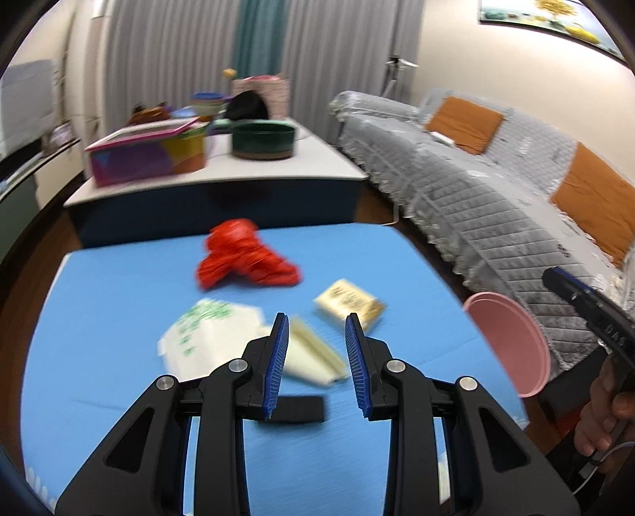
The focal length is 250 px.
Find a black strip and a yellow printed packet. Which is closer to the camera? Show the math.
Black strip: pixel (297, 409), depth ≈ 18.3 cm
Yellow printed packet: pixel (351, 304), depth ≈ 29.1 cm
Depths: 18.3 < 29.1
Closer: black strip
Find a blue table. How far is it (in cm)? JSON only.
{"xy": [120, 285], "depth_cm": 27.7}
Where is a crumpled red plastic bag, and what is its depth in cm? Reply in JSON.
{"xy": [244, 256], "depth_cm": 29.6}
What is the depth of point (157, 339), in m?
0.234
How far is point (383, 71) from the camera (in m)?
1.830
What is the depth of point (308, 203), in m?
0.433
